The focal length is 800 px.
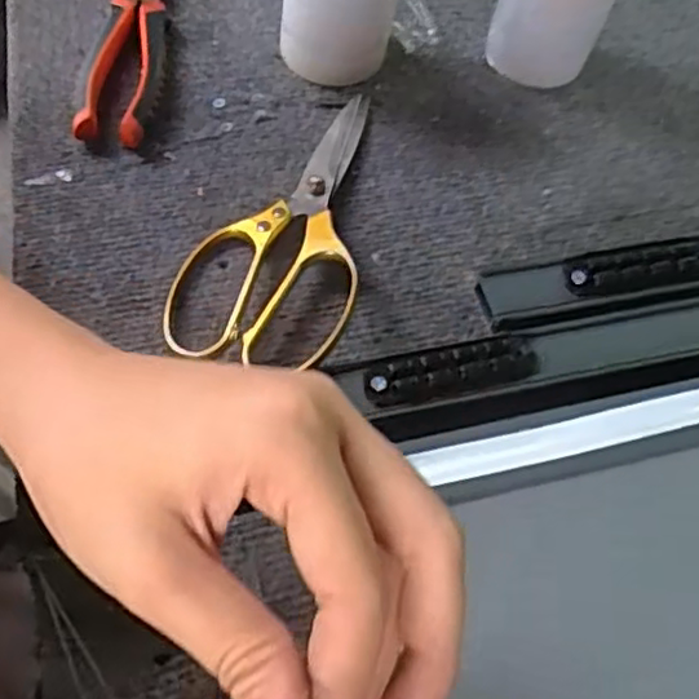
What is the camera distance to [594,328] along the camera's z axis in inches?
15.62

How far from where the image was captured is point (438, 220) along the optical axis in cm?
43.1

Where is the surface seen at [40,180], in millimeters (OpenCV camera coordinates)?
(-164, -90, 408)

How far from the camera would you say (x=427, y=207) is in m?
0.434

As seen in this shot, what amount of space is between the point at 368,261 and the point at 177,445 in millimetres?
225

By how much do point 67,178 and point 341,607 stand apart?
295mm

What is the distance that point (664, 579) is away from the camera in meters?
0.347

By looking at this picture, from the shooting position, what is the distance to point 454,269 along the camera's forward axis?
419 millimetres

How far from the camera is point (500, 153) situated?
0.456 metres

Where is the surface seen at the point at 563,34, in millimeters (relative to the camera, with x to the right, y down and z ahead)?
(126, -185, 451)

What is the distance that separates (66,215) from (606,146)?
30.8 cm

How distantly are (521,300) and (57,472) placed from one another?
0.816ft

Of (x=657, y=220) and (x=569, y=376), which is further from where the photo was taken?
(x=657, y=220)

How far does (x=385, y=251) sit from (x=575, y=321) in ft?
0.320

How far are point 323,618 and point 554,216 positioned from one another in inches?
11.73

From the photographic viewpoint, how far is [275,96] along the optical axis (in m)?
0.454

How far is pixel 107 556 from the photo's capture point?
21.1cm

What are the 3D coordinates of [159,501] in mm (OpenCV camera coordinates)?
(-47, 34, 205)

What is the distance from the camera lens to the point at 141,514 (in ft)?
0.676
